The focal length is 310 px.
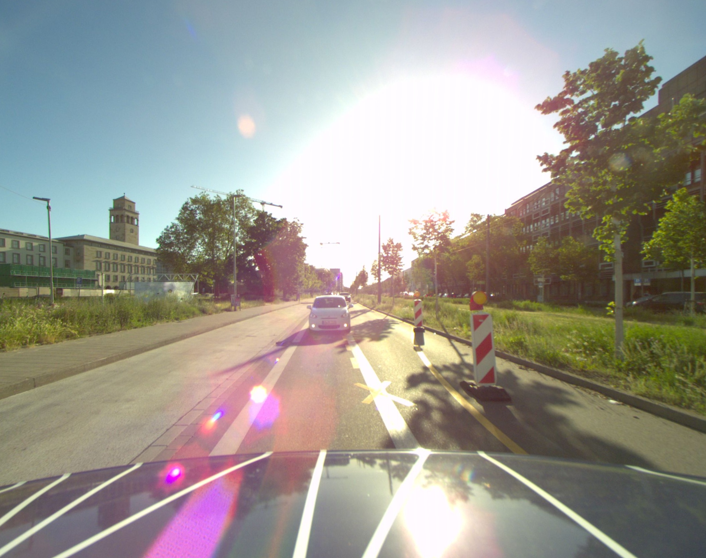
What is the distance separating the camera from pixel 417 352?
853cm

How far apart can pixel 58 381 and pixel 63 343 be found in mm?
4039

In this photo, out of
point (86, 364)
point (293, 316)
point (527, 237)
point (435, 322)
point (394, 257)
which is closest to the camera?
point (86, 364)

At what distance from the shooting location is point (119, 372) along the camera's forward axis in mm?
5927

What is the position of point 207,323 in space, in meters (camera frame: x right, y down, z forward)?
(-7.00, 2.11, 14.00)

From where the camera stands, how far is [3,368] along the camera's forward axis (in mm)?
5228

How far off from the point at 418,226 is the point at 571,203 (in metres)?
9.27

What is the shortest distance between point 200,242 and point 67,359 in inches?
2175

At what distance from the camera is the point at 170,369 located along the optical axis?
6.36 m

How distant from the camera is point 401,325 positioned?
15.0m

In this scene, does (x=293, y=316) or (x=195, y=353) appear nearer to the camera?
(x=195, y=353)

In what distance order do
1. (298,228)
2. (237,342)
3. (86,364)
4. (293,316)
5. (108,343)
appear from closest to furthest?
(86,364) → (108,343) → (237,342) → (293,316) → (298,228)

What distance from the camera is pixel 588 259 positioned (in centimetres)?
3931

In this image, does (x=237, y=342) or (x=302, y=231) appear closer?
(x=237, y=342)

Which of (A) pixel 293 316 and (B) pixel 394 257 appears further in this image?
(B) pixel 394 257

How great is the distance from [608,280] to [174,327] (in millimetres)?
55064

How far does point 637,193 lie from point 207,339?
11.5 meters

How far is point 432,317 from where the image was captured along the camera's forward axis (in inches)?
667

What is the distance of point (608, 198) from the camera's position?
20.2 ft

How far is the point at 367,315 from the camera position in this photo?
69.7ft

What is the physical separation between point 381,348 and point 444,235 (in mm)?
7832

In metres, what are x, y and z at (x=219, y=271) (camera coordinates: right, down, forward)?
(-30.25, -1.71, 66.48)

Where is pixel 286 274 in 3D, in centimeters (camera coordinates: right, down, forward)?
(-1117, -68, 4989)
